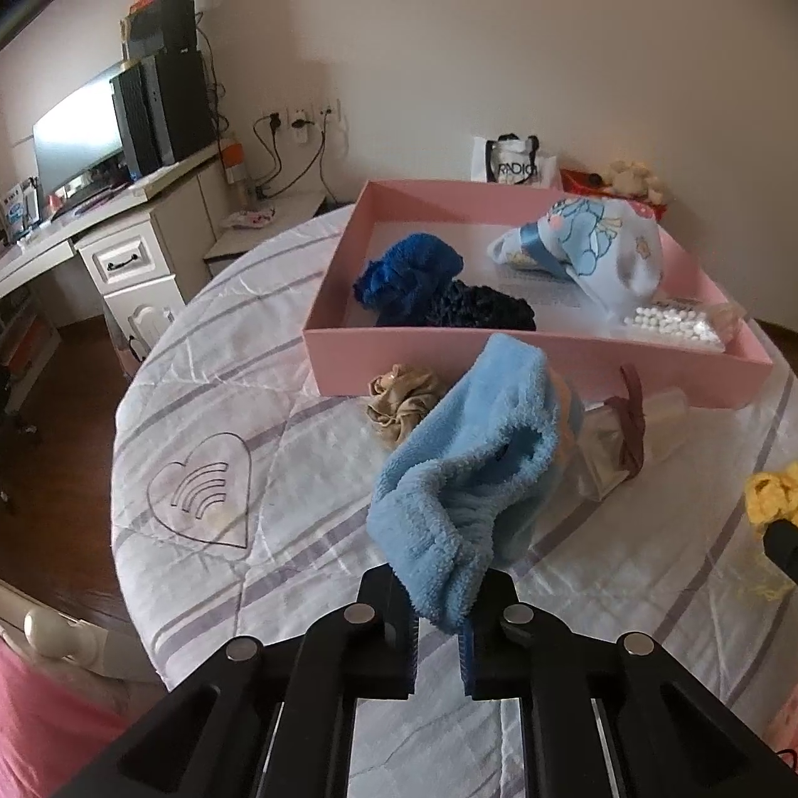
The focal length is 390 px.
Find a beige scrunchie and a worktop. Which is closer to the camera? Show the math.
Beige scrunchie: pixel (397, 402), depth: about 17.9 cm
Worktop: pixel (231, 389), depth: about 21.8 cm
Compare the depths: 17.9 < 21.8
Answer: beige scrunchie
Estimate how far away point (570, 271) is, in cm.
26.2
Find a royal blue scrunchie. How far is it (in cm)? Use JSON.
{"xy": [409, 270], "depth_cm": 21.5}
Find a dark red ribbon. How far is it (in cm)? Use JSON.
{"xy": [632, 421], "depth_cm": 17.2}
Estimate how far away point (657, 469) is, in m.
0.19
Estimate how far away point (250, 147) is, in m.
0.95
